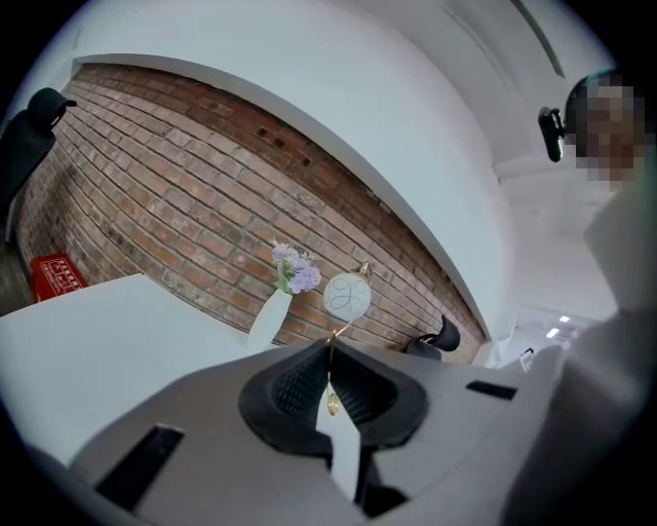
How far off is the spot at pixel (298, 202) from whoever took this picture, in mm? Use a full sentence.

The distance from the camera to the spot at pixel (298, 202) is 511 millimetres.

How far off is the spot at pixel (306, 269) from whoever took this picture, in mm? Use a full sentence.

The distance from the camera to the spot at pixel (306, 269) is 402 millimetres.

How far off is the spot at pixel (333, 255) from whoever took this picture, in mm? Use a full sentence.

The distance from the camera to the spot at pixel (333, 255) is 578 millimetres.

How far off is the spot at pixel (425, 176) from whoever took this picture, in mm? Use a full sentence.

The distance from the camera to the spot at pixel (425, 176) is 539 millimetres.

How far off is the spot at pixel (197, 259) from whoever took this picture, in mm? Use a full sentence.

The distance from the camera to the spot at pixel (197, 259) is 408 millimetres.

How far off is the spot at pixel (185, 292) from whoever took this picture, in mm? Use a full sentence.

The distance from the camera to the spot at pixel (185, 292) is 397 millimetres.

